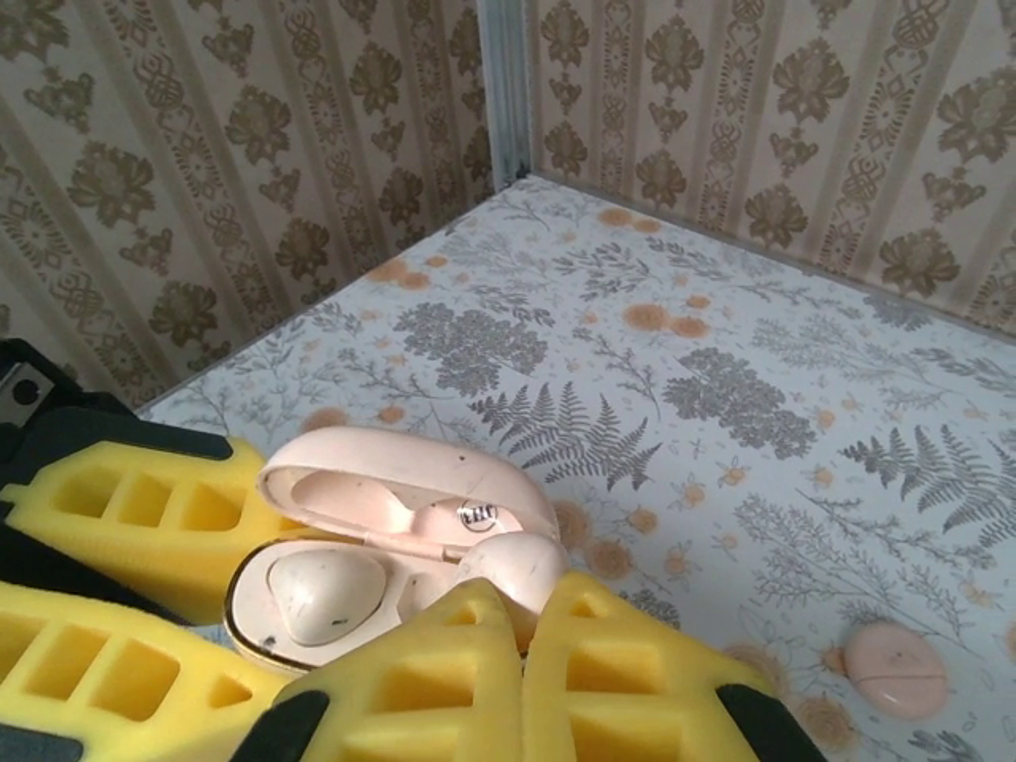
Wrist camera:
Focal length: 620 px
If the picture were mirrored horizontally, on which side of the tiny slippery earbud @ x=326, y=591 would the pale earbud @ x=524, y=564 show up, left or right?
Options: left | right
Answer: left
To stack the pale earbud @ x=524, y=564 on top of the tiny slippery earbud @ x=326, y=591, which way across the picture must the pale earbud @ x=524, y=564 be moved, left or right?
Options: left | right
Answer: left
